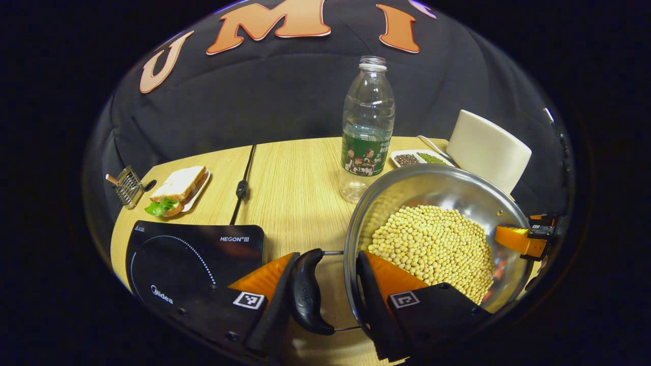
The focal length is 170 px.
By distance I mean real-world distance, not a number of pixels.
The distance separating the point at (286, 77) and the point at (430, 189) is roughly 45.5 cm.
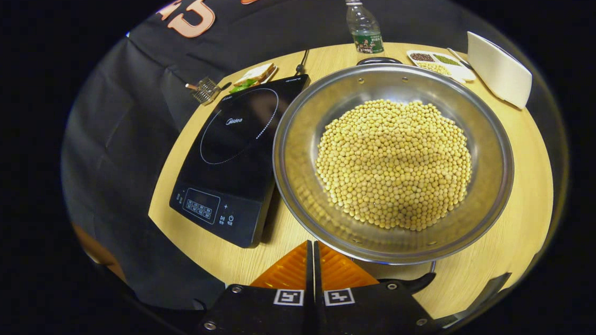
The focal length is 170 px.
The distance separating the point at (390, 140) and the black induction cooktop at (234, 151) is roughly 22.4 cm.
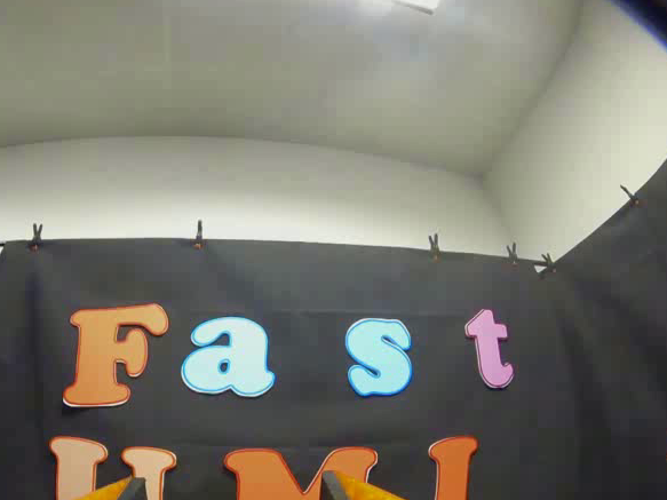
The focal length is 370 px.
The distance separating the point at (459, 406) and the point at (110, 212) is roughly 180.8 cm.
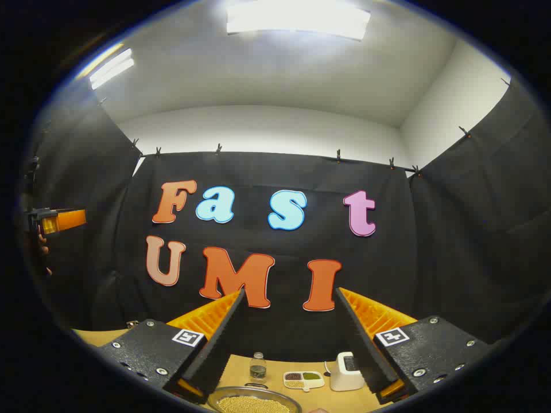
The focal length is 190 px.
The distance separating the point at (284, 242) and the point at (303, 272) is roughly 18.5 cm.
